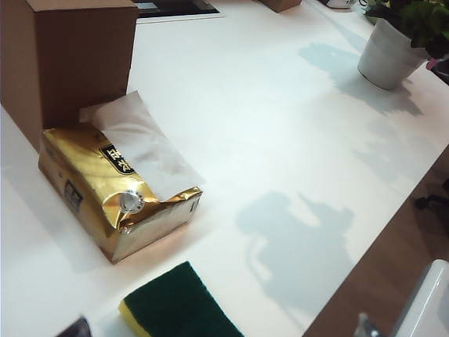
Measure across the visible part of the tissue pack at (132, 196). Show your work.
Physical span ≈ 13.9 cm
Opposite edges: (79, 125), (163, 236)
Apparent span = √((163 - 79)² + (236 - 125)²) = 139 px
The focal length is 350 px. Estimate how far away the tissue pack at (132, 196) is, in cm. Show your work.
Depth = focal length · physical span / apparent span = 350 · 13.9 / 139 = 35.0 cm
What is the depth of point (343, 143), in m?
0.66
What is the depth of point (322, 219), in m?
0.51
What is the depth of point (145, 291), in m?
0.31
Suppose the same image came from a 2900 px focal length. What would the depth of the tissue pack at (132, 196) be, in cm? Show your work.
Depth = focal length · physical span / apparent span = 2900 · 13.9 / 139 = 290.0 cm
